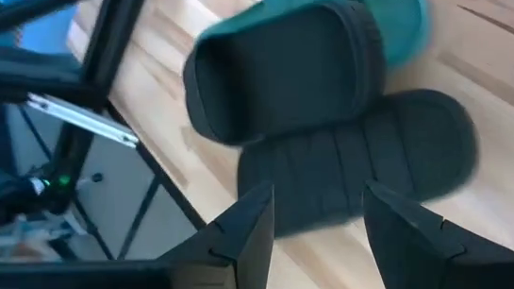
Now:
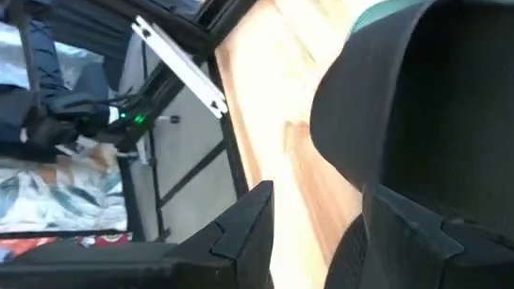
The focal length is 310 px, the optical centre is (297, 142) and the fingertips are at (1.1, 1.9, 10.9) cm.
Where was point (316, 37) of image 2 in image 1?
[177, 61]
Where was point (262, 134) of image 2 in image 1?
[170, 144]
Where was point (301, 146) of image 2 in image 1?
[196, 139]
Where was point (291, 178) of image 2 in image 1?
[201, 164]
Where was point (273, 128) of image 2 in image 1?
[174, 134]
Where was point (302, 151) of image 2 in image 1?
[198, 142]
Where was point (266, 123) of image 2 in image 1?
[167, 131]
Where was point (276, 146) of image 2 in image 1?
[183, 148]
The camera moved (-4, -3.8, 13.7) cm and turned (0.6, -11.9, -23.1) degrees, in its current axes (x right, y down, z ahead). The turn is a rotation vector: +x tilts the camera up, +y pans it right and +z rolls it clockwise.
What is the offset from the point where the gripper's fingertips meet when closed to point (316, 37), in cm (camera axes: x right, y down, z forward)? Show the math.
Same point in image 1: (177, 61)
Lens distortion: small
Without the rotation = (177, 61) rotated by (-0.6, 11.9, 23.1) degrees = (283, 42)
Parallax in x = 283 - 316 = -33 px
Pixels from centre = 283 - 297 = -14 px
Depth = (focal length × move right - pixels from centre × move ahead) / parallax = (310 × (-4) - (-14) × 13.7) / (-33) = (-1240 - (-191.8)) / (-33) = -1048.2 / (-33) = 31.8 cm
Right of the camera = (x - centre x) × depth / focal length = (316 - 297) × 31.8 / 310 = 1.9 cm
Down from the camera = (y - centre y) × depth / focal length = (37 - 142) × 31.8 / 310 = -10.8 cm
From the fingertips = (right, down, depth) - fingertips = (1.9, -10.8, 31.8) - (1.1, 1.9, 10.9) = (0.8, -12.7, 20.9) cm
Would closing now pinch that exact spot? no
